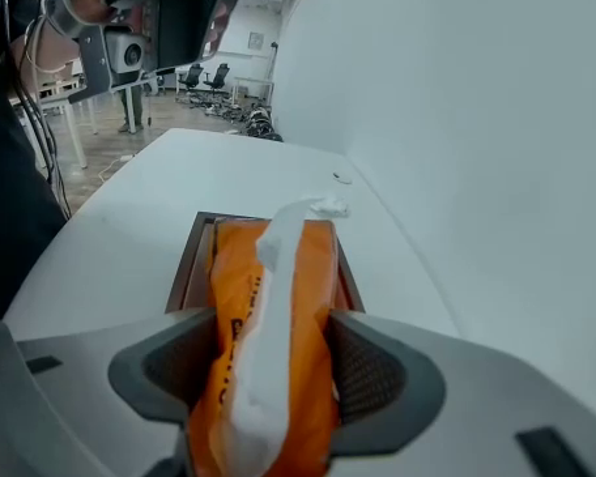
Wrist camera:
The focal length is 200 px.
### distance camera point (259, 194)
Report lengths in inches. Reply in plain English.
In this image, the depth of point (259, 194) is roughly 14.4 in.

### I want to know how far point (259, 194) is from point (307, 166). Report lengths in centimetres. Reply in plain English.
Between point (259, 194) and point (307, 166), the distance is 21.5 cm.

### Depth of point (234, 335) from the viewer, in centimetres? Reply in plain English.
Point (234, 335) is at a depth of 8.8 cm.

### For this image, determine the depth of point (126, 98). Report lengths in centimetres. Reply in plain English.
In camera coordinates, point (126, 98) has a depth of 187.0 cm.

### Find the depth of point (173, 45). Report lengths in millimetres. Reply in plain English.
The depth of point (173, 45) is 88 mm.

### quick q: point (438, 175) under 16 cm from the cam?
No.

